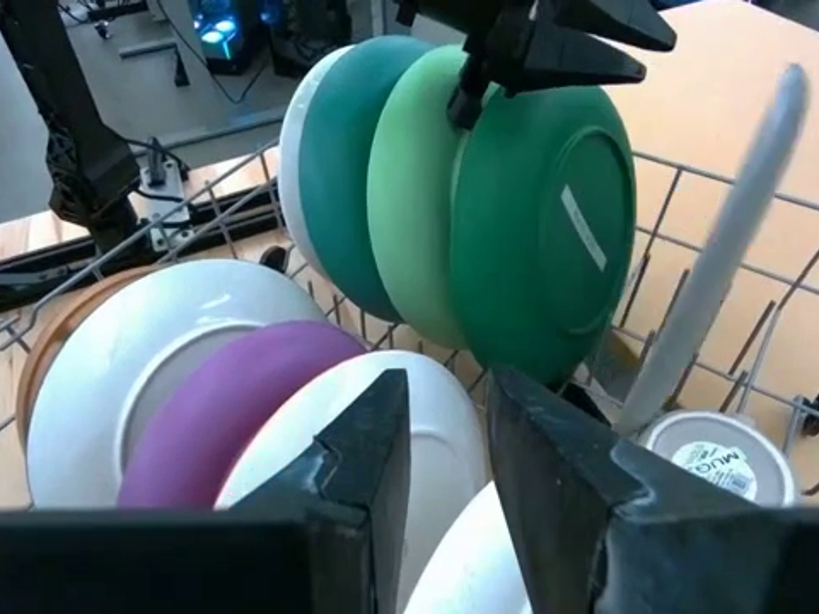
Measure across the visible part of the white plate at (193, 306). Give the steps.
Actual span ≈ 17.4 cm
Edge pixels: (27, 475), (262, 267)
Apparent span = √((262 − 27)² + (475 − 267)²) = 314 px
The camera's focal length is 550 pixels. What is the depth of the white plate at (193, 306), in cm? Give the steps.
Depth = focal length × actual span / apparent span = 550 × 17.4 / 314 = 30.5 cm
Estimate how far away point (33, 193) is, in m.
2.101
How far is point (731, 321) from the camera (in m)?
0.545
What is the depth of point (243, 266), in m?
0.358
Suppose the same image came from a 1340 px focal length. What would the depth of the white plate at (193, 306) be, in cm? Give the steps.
Depth = focal length × actual span / apparent span = 1340 × 17.4 / 314 = 74.3 cm
